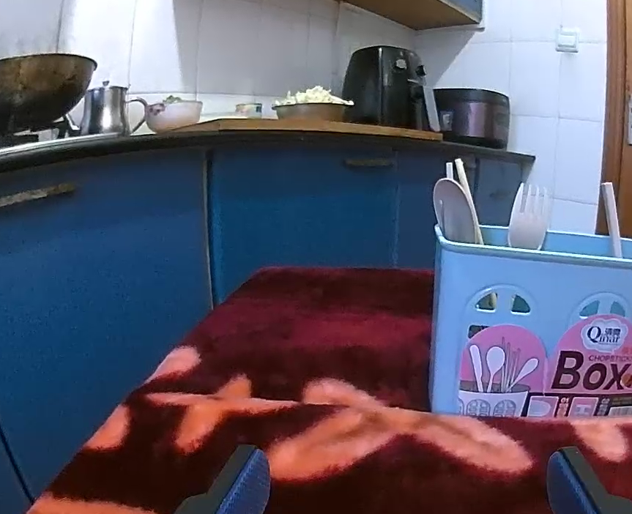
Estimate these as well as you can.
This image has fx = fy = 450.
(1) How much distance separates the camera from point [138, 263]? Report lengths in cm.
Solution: Estimated at 60.2 cm.
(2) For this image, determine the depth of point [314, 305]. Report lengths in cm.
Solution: Estimated at 44.6 cm.
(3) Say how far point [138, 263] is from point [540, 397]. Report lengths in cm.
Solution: I get 53.6 cm.
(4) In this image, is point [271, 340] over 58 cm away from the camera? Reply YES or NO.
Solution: NO
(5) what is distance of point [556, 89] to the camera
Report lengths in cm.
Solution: Somewhere near 137.1 cm.
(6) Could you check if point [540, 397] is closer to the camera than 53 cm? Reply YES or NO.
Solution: YES
